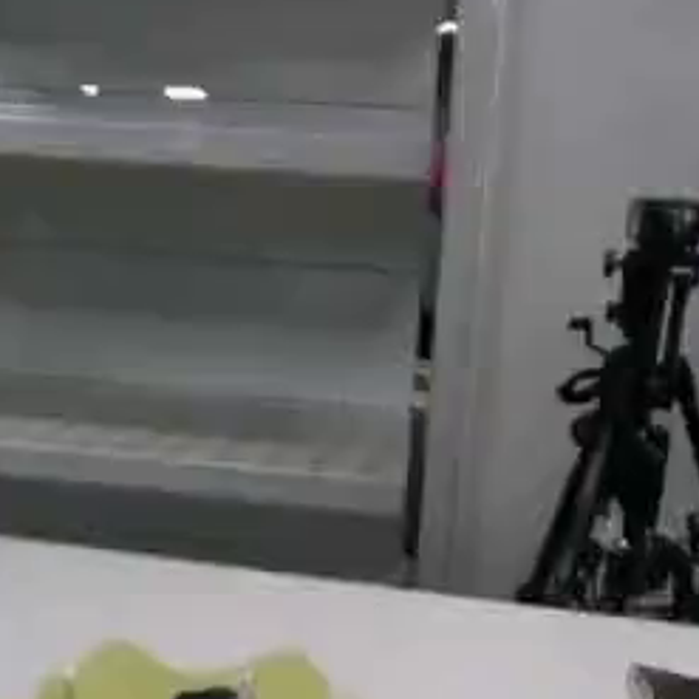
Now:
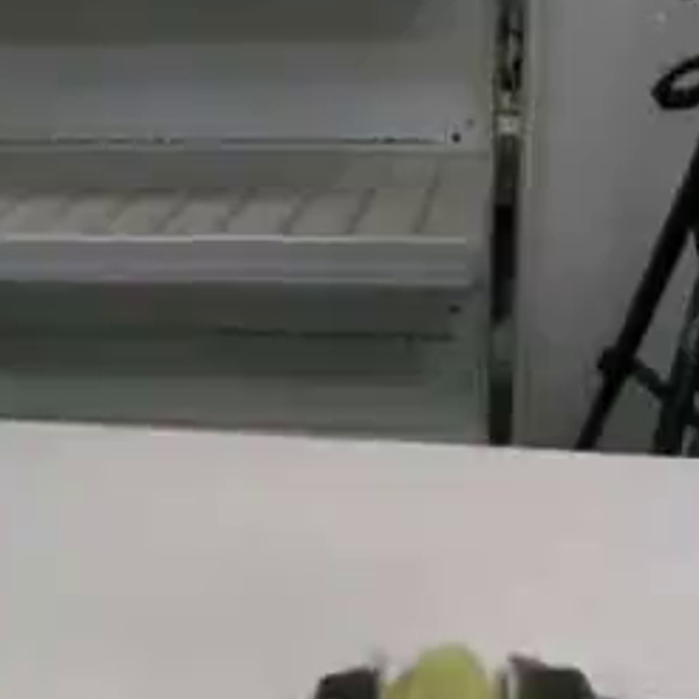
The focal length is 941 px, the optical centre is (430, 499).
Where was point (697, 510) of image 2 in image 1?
[439, 603]
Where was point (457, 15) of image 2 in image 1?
[417, 325]
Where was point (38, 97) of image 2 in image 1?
[96, 353]
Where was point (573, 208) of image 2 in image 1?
[503, 472]
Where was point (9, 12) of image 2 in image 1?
[86, 293]
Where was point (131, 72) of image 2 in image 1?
[170, 342]
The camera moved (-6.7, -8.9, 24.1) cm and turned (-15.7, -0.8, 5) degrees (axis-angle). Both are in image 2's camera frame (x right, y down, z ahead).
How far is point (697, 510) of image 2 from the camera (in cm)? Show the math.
Same point in image 1: (439, 603)
Lens distortion: small
Without the rotation = (439, 603) rotated by (15.7, 0.8, -5) degrees = (450, 342)
Shift in x = 450 − 697 = -247 px
Pixels from centre = 450 − 430 = 20 px
Depth = (focal length × move right − pixels from centre × move ahead) / shift = (941 × (-6.7) − 20 × 24.1) / (-247) = (-6304.7 − 482) / (-247) = -6786.7 / (-247) = 27.5 cm
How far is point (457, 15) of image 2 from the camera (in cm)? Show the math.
Same point in image 1: (417, 325)
Lens distortion: small
Without the rotation = (417, 325) rotated by (15.7, 0.8, -5) degrees = (401, 38)
Shift in x = 401 − 457 = -56 px
Pixels from centre = 401 − 430 = -29 px
Depth = (focal length × move right − pixels from centre × move ahead) / shift = (941 × (-6.7) − (-29) × 24.1) / (-56) = (-6304.7 − (-698.9)) / (-56) = -5605.8 / (-56) = 100.1 cm
